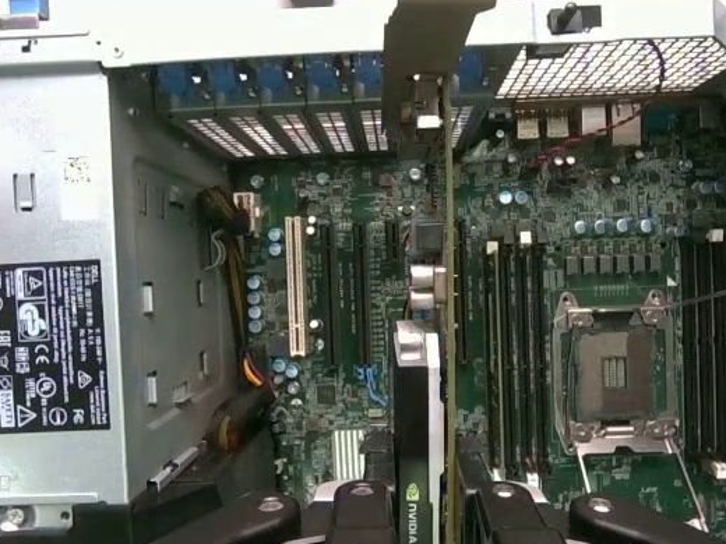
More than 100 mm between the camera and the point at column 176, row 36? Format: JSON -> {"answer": true}
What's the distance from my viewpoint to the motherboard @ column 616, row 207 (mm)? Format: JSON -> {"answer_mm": 342}
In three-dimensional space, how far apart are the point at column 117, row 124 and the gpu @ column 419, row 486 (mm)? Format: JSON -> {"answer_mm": 178}
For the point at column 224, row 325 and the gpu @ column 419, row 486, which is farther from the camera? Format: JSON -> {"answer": "point at column 224, row 325"}
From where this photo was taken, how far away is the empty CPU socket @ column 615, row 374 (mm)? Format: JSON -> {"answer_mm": 340}
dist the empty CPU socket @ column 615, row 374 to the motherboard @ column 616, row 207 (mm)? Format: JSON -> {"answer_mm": 107}
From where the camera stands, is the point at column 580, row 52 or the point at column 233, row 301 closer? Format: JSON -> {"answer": "point at column 580, row 52"}
